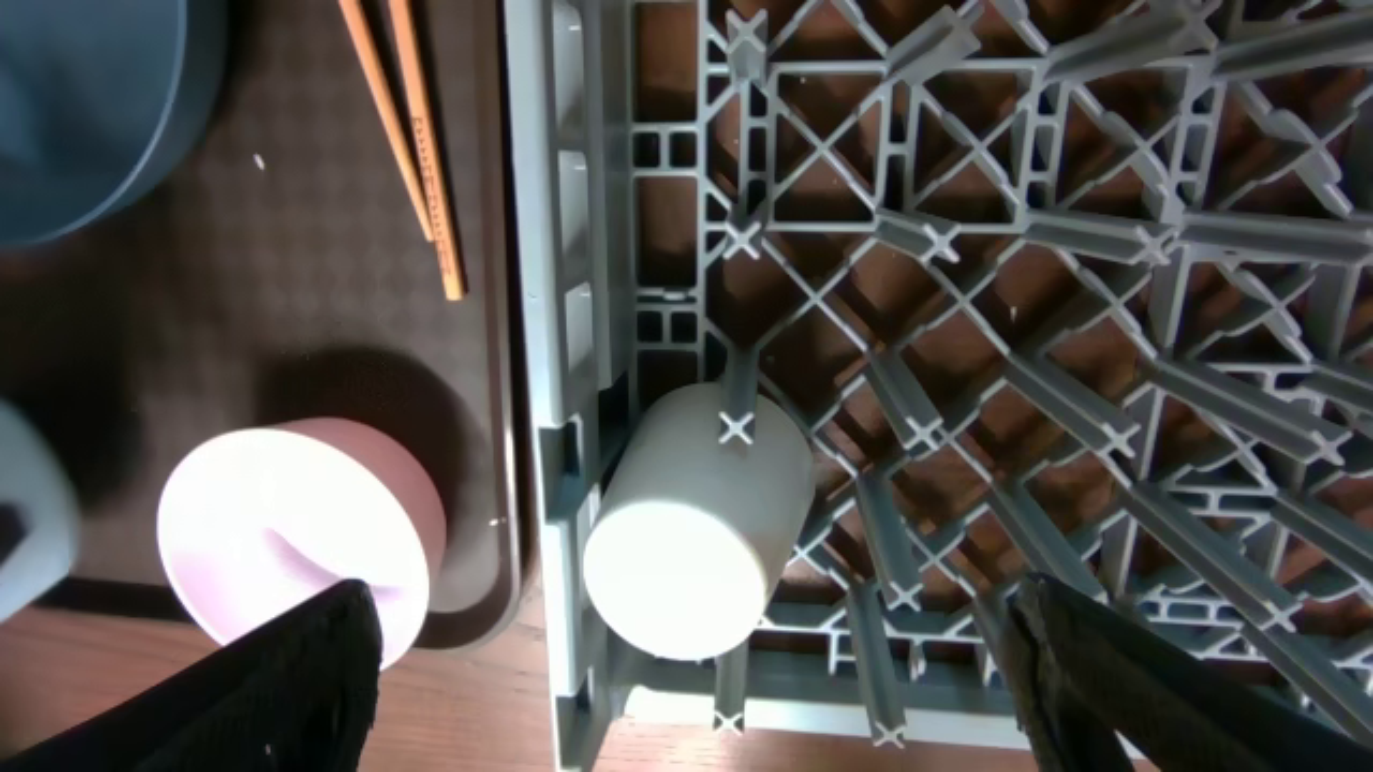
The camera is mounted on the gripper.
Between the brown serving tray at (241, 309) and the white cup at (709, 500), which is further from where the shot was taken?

brown serving tray

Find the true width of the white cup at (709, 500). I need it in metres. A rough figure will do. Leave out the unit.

0.06

